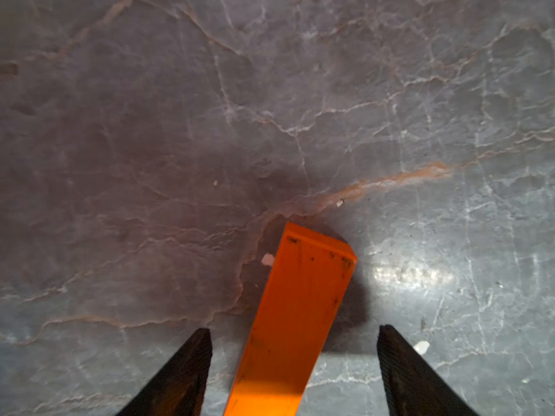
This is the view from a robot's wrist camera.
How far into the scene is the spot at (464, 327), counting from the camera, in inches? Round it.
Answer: about 4 inches
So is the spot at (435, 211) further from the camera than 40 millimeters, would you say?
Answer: yep
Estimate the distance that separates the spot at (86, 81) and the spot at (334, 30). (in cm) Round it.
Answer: about 10 centimeters
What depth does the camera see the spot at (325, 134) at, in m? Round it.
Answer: about 0.09 meters
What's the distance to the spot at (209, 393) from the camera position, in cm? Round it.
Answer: about 12 centimeters
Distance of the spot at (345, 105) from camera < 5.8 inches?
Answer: yep
